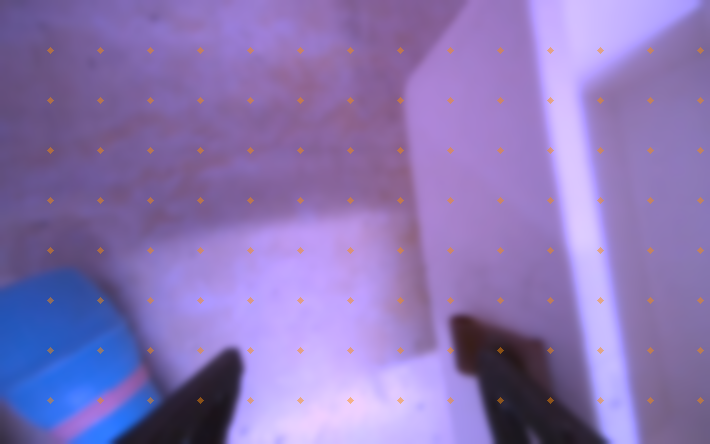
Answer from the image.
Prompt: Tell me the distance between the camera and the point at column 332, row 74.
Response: That's 20.8 cm.

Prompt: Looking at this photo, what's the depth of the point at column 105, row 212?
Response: 15.2 cm from the camera.

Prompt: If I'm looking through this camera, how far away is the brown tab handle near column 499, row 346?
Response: Approximately 8.9 cm.

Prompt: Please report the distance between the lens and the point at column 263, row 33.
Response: About 19.2 cm.

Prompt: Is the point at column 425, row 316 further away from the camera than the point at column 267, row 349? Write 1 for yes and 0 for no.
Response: 1

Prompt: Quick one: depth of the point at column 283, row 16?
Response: It's about 19.8 cm away.

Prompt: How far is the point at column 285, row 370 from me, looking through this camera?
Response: I'd estimate 17.9 cm.

